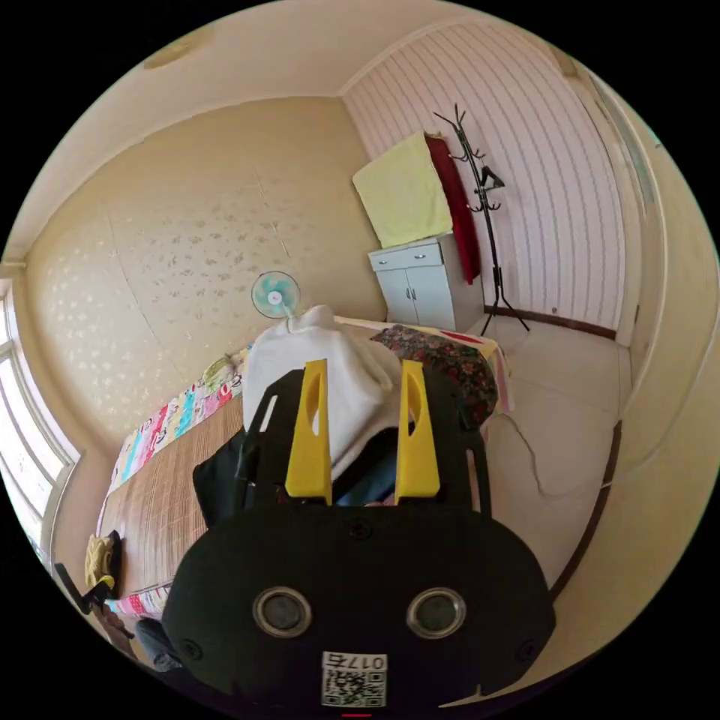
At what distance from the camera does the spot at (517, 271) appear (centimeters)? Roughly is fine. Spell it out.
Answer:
One hundred forty-six centimetres.
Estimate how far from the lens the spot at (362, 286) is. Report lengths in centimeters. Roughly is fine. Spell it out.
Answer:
Two hundred twenty-eight centimetres.
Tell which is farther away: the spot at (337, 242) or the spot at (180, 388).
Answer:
The spot at (337, 242).
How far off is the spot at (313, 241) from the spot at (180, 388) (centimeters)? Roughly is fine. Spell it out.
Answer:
One hundred ninety-eight centimetres.
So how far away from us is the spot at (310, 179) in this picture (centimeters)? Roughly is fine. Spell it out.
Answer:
One hundred sixty-five centimetres.
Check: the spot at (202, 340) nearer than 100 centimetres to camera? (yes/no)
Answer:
No.
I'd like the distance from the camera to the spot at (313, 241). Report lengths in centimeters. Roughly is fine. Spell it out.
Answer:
One hundred ninety centimetres.
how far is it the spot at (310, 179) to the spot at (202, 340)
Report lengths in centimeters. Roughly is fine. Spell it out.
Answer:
One hundred ninety-seven centimetres.
